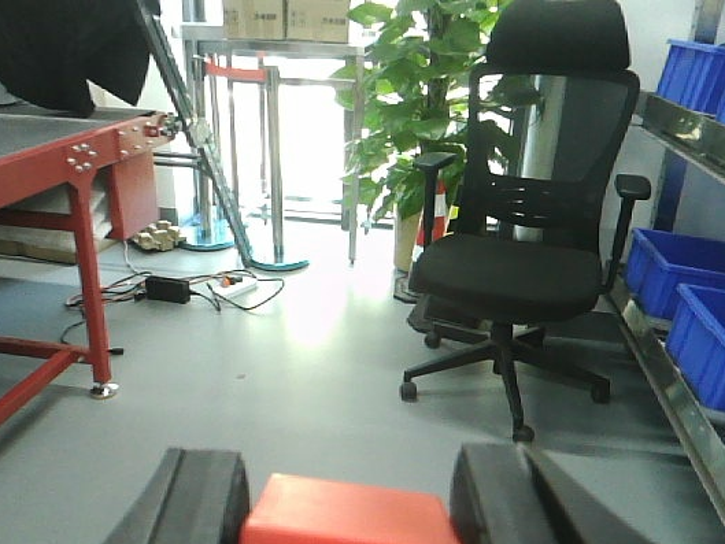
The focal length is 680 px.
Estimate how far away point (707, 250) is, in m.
1.932
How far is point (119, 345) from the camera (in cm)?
232.7
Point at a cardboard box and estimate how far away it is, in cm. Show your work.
Pixel: (313, 19)
Opposite edges: (287, 21), (348, 21)
Apparent size = 348 - 287 = 61 px
Actual size ~ 24.7 cm
Distance from the camera = focal length * actual size / apparent size = 680 * 24.7 / 61 = 275.3 cm
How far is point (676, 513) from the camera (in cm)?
160.3
